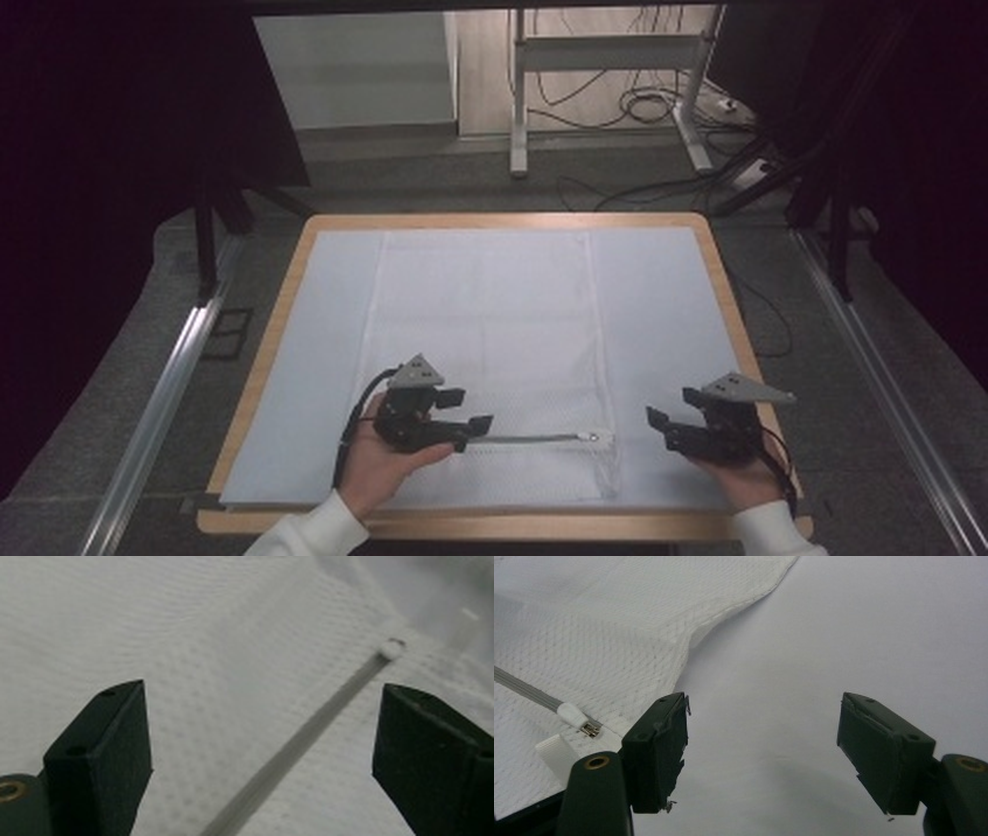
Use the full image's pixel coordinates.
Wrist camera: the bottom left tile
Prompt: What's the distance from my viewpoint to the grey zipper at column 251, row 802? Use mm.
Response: 176

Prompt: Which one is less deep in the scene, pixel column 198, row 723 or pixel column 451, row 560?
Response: pixel column 198, row 723

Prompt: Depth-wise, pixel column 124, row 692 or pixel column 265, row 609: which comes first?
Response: pixel column 124, row 692

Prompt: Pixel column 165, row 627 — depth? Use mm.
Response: 215

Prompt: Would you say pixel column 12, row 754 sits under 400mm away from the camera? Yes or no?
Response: Yes

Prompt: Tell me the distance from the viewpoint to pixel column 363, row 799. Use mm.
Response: 194

